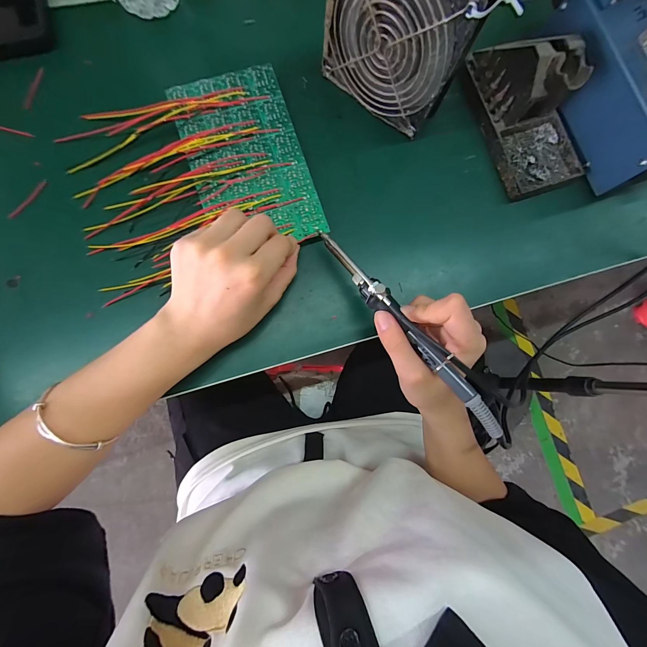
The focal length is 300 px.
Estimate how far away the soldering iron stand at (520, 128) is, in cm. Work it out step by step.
Opposite edges: (522, 40), (522, 199)
True size ≈ 15.2 cm
Size in the image = 199 - 40 = 159 px
Depth = focal length * true size / size in the image = 300 * 15.2 / 159 = 28.7 cm
